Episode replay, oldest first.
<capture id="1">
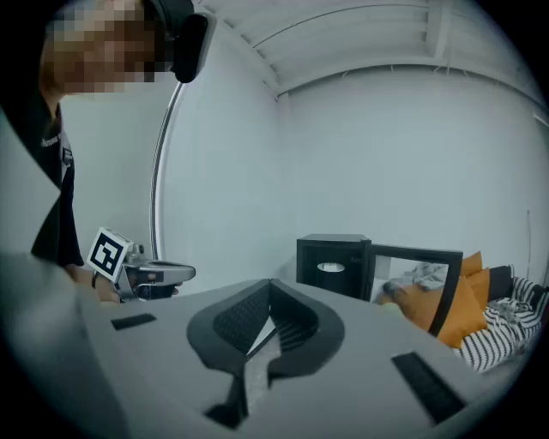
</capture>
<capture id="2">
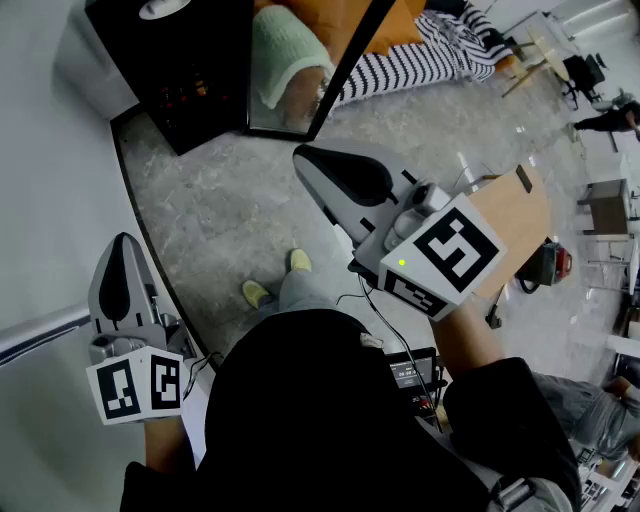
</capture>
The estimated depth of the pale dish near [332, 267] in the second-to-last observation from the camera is 66.4 cm.
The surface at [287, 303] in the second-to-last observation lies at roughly 8.0 cm from the camera.
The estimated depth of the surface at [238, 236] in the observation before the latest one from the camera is 81.0 cm.
